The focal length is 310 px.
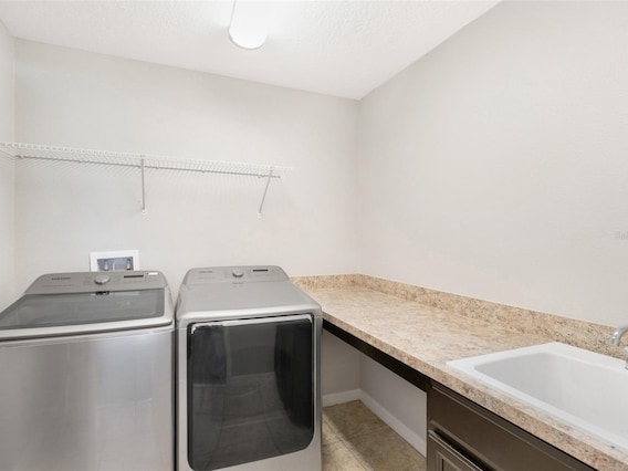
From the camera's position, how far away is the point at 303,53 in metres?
1.96

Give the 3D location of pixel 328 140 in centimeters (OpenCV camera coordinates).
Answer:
(12, -78, 257)

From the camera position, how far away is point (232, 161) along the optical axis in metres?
2.23

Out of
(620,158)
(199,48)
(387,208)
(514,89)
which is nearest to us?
(620,158)

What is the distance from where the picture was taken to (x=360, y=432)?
213cm

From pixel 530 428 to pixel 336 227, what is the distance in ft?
6.28

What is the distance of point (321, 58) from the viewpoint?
201 cm

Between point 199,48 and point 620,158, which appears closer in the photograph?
point 620,158

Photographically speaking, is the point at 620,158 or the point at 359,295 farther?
the point at 359,295

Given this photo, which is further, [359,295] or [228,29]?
[359,295]

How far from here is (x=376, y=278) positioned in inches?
95.4

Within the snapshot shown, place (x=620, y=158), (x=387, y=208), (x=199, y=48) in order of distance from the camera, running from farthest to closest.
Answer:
(x=387, y=208) → (x=199, y=48) → (x=620, y=158)

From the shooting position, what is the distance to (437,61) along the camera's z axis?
1906mm

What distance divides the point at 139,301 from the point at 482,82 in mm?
2102

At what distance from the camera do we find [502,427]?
2.85 ft

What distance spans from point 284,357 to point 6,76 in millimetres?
2144

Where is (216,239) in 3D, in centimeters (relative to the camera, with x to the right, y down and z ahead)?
(-71, 3, 219)

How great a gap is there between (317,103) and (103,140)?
1.57 m

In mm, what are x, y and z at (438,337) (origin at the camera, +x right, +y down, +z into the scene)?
(537, 445, 1371)

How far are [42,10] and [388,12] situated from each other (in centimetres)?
177

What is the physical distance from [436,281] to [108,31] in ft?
7.85

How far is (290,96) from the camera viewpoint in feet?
7.95

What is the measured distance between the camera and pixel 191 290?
1.79 metres
